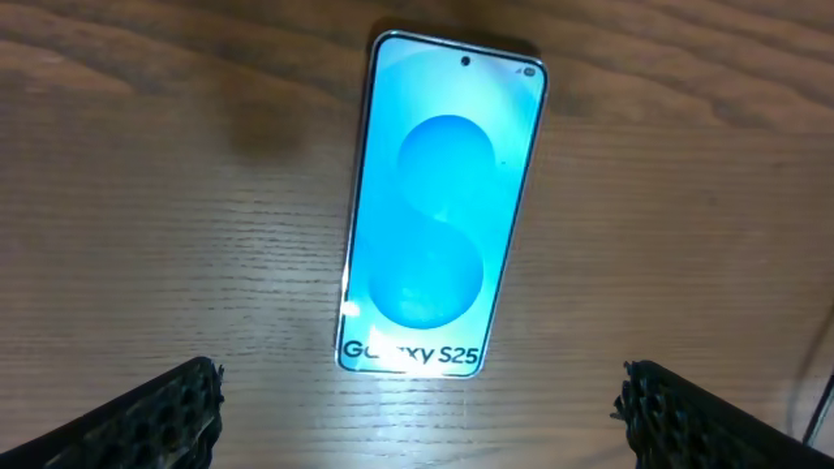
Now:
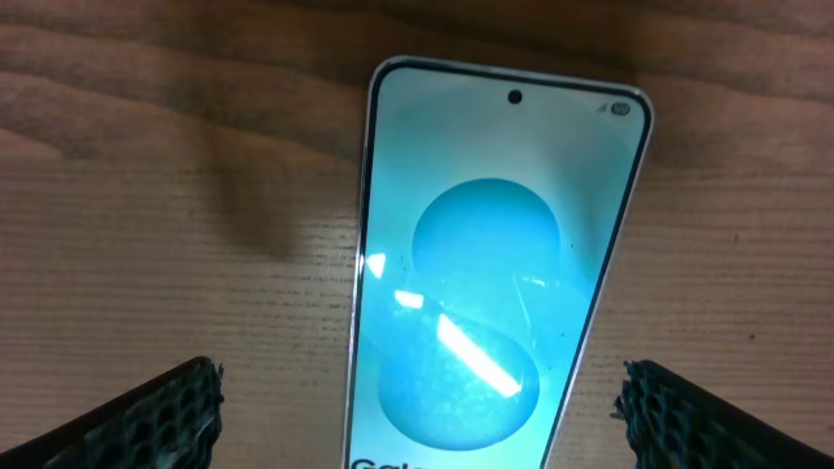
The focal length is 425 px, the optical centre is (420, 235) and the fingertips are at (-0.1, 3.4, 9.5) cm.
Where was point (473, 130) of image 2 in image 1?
[439, 82]
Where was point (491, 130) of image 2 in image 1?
[451, 83]
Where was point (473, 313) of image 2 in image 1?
[438, 215]
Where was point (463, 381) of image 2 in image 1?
[431, 271]
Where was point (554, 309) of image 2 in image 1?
[491, 210]
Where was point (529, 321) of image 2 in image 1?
[476, 220]
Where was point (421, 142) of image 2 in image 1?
[405, 88]
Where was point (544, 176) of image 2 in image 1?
[484, 114]
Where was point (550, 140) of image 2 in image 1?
[487, 90]
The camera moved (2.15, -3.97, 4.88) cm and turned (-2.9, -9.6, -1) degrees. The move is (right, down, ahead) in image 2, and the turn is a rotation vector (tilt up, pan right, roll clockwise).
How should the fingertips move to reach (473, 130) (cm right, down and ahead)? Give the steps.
In image 1: (439, 82)
Lens distortion: small
Without the rotation = (439, 82) rotated by (2.9, 9.6, 1) degrees = (516, 54)
Shift in y = 54 - 130 = -76 px
Pixels from centre = 54 - 235 = -181 px
Depth = (focal length * move down - pixels from centre * move ahead) / shift = (425 * (-3.97) - (-181) * 4.88) / (-76) = (-1687.25 - (-883.28)) / (-76) = -803.97 / (-76) = 10.6 cm
Right of the camera = (x - centre x) * depth / focal length = (473 - 420) * 10.6 / 425 = 1.3 cm
Down from the camera = (y - centre y) * depth / focal length = (130 - 235) * 10.6 / 425 = -2.6 cm
Offset = (right, down, depth) - fingertips = (1.3, -2.6, 10.6) - (-0.1, 3.4, 9.5) = (1.4, -6.0, 1.1) cm
Between the fingers? no
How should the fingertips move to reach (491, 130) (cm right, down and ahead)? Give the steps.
In image 1: (451, 83)
Lens distortion: small
Without the rotation = (451, 83) rotated by (2.9, 9.6, 1) degrees = (529, 55)
Shift in y = 55 - 130 = -75 px
Pixels from centre = 55 - 235 = -180 px
Depth = (focal length * move down - pixels from centre * move ahead) / shift = (425 * (-3.97) - (-180) * 4.88) / (-75) = (-1687.25 - (-878.4)) / (-75) = -808.85 / (-75) = 10.8 cm
Right of the camera = (x - centre x) * depth / focal length = (491 - 420) * 10.8 / 425 = 1.8 cm
Down from the camera = (y - centre y) * depth / focal length = (130 - 235) * 10.8 / 425 = -2.7 cm
Offset = (right, down, depth) - fingertips = (1.8, -2.7, 10.8) - (-0.1, 3.4, 9.5) = (1.9, -6.1, 1.3) cm
Between the fingers? no
